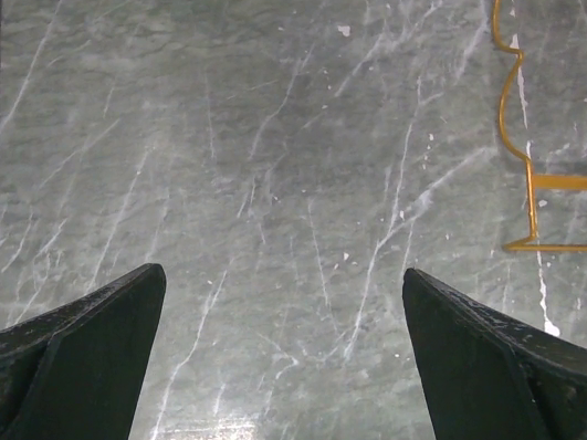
<question>In terms of depth, which comes first from the camera: the spot at pixel column 559, row 425 or the spot at pixel column 546, row 304? Return JSON.</question>
<answer>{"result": "spot at pixel column 559, row 425"}</answer>
<question>Please determine how far apart the spot at pixel column 76, row 174 and the spot at pixel column 98, row 171 are. [inches] Return JSON.</question>
<answer>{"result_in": 0.8}</answer>
<question>what is distance of the spot at pixel column 98, row 171 to the camera
[inches] Return JSON.</question>
<answer>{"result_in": 15.2}</answer>
<question>How far do you reckon the spot at pixel column 1, row 219 is from the spot at pixel column 18, row 135 in inches? Return JSON.</question>
<answer>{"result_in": 3.0}</answer>
<question>The spot at pixel column 546, row 304 from the spot at pixel column 559, row 425, distance in inches? Return JSON.</question>
<answer>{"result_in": 16.1}</answer>
